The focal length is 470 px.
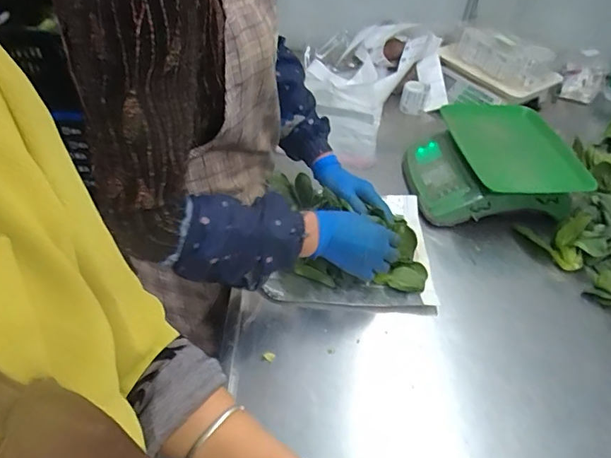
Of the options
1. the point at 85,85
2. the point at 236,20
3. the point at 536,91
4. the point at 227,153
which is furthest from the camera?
the point at 536,91

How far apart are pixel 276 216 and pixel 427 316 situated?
0.301 m

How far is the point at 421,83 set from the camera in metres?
1.151

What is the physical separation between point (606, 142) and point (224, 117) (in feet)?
3.117

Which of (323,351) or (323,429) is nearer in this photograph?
(323,429)

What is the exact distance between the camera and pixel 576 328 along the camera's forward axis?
747 mm

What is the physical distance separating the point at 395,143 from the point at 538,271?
19.31 inches

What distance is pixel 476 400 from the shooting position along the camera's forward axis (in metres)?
0.635

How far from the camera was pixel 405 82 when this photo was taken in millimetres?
1170

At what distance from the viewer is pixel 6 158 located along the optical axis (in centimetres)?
20.2

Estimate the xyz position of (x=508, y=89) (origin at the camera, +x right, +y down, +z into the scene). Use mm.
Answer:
(496, -340, 1144)

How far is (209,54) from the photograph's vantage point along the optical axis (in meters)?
0.508

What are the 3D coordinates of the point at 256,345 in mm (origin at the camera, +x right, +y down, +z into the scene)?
(-72, 169, 679)

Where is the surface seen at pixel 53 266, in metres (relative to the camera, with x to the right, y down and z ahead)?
(-0.119, 0.018, 0.221)

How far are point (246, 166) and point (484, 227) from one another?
0.470 meters

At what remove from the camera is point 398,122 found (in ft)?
3.902

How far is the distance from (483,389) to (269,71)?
1.701 feet

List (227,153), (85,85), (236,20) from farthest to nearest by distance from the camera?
(227,153), (236,20), (85,85)

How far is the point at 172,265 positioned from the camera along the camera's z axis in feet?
1.847

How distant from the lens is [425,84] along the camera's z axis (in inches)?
45.29

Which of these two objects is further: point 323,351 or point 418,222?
point 418,222

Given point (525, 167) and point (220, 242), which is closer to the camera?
point (220, 242)

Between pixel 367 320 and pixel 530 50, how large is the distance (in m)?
0.819
